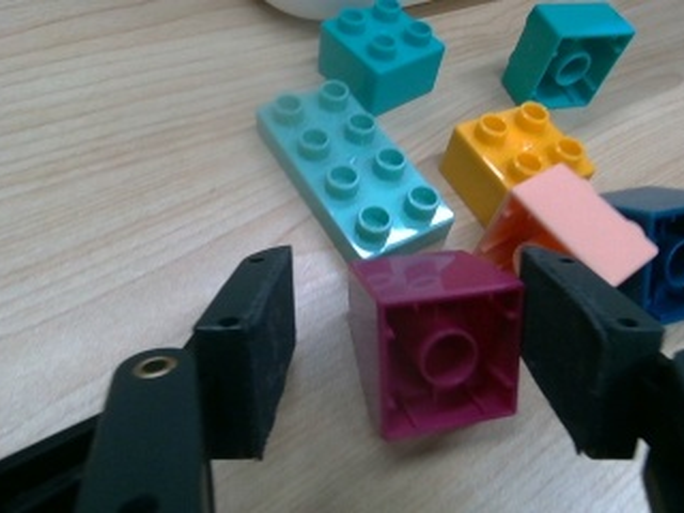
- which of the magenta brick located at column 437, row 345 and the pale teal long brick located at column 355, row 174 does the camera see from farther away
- the pale teal long brick
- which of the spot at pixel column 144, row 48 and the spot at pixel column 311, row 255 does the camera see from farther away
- the spot at pixel column 144, row 48
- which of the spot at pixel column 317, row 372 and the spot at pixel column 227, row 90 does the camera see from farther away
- the spot at pixel column 227, row 90
